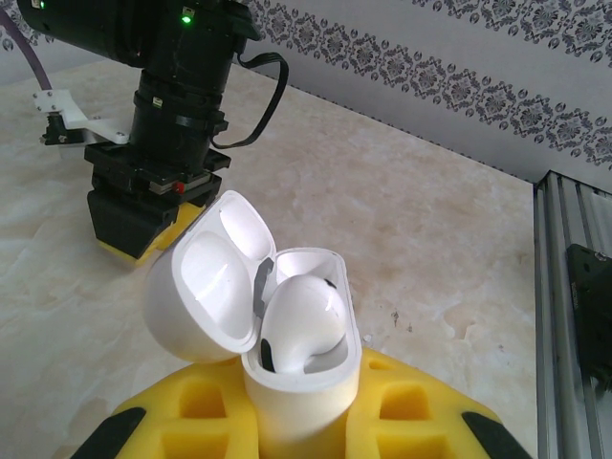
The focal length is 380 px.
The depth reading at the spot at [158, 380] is 26.0 cm.
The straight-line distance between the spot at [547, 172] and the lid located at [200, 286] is 73.2 cm.
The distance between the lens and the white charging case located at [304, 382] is 6.0 cm.
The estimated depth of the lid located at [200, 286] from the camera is 6.2 cm.
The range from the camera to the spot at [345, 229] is 42.0 cm.
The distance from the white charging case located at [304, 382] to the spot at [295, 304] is 1.3 cm.
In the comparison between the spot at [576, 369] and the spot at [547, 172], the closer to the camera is the spot at [576, 369].
